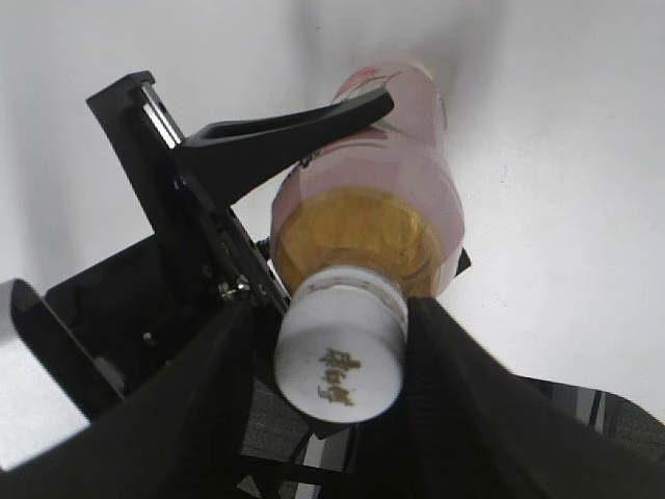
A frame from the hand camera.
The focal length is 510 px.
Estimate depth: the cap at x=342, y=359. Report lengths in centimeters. Around 11.1 cm.
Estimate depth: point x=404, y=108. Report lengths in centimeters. Around 20.8 cm.
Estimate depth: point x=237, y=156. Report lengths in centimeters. Around 17.6 cm.
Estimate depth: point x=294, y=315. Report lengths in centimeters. Around 11.5 cm.
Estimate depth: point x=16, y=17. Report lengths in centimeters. Around 39.5 cm.
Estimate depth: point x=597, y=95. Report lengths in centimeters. Around 27.2 cm.
